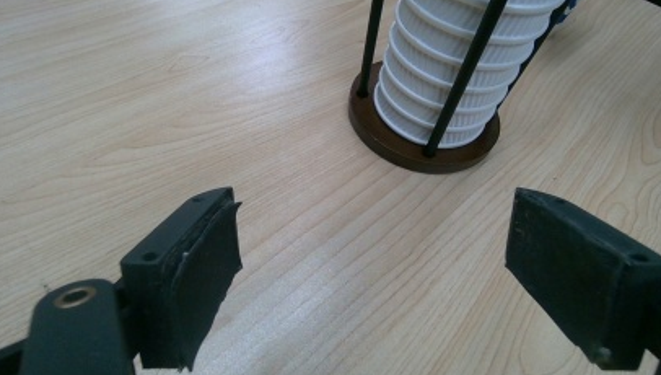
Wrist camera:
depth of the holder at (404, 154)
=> about 22 cm
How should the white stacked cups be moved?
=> Keep the stack upright and lift it gently without squeezing hard, so the cups don't get crushed.
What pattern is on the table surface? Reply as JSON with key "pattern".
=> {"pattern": "wood grain"}
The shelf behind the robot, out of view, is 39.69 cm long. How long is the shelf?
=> 39.69 cm
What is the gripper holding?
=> Nothing, it's empty
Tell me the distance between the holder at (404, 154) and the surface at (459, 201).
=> about 4 cm
